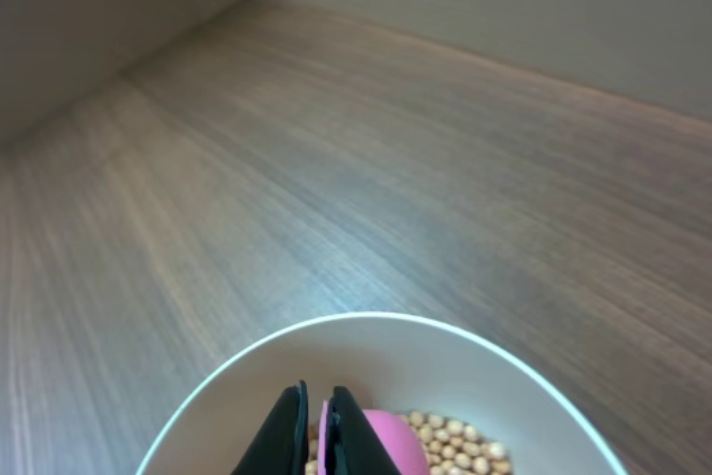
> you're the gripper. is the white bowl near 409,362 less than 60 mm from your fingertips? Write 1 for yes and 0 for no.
0
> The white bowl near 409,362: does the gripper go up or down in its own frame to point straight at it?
down
